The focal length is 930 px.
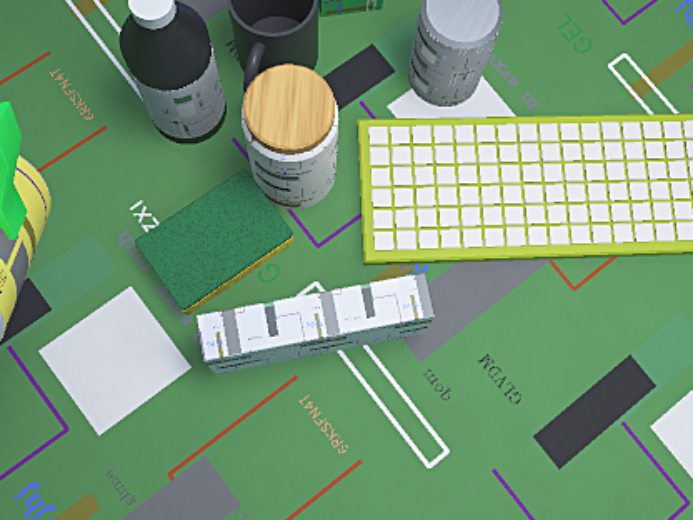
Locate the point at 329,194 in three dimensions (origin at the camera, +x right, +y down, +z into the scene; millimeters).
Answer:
(-15, -58, 811)

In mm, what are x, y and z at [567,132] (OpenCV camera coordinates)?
(197, -114, 813)

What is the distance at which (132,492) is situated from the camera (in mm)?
748

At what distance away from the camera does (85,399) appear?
764 millimetres

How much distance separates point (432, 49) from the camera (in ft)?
2.419

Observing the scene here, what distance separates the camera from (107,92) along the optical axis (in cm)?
82.8

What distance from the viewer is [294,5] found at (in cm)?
82.0

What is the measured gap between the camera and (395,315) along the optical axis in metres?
0.700

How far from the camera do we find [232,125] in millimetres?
824

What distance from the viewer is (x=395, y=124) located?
813 mm

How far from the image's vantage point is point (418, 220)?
0.790m

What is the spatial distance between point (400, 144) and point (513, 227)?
123mm

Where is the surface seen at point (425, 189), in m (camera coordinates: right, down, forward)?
(0.068, -0.061, 0.797)

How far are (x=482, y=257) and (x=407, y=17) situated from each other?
0.240 m
